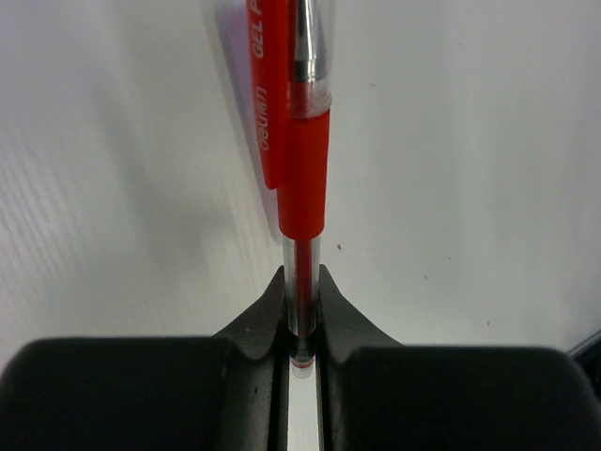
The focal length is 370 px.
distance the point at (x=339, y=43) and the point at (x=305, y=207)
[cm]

15 cm

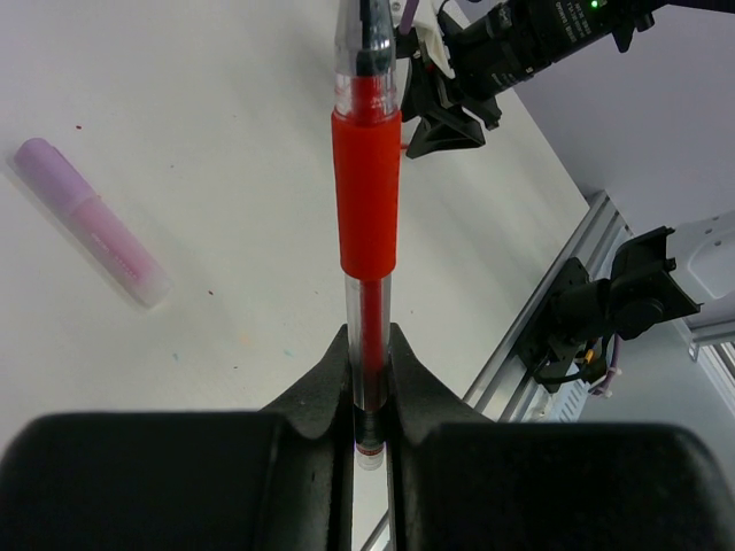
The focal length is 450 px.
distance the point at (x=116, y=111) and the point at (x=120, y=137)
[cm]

2 cm

